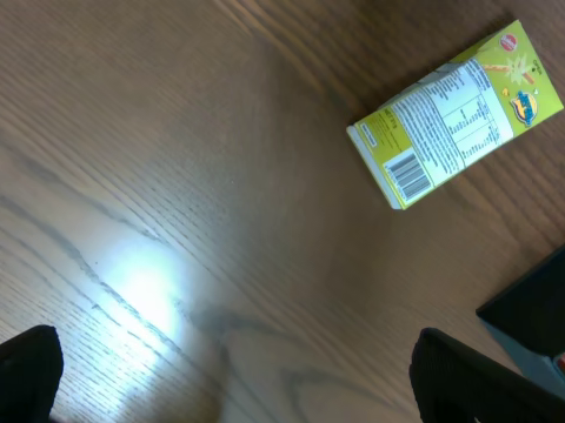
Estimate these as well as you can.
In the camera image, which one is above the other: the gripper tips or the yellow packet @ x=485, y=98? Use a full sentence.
In the camera image, the yellow packet @ x=485, y=98 is above the gripper tips.
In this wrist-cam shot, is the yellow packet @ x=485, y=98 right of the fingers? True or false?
true
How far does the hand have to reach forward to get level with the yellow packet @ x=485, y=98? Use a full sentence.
Counting only the direction the gripper points, the yellow packet @ x=485, y=98 is ahead of the jaw tips by 22.5 centimeters.
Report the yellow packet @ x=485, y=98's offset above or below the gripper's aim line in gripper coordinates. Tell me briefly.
You'd move 2.4 centimeters up.
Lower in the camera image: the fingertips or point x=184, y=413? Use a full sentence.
Point x=184, y=413 is lower in the camera image.
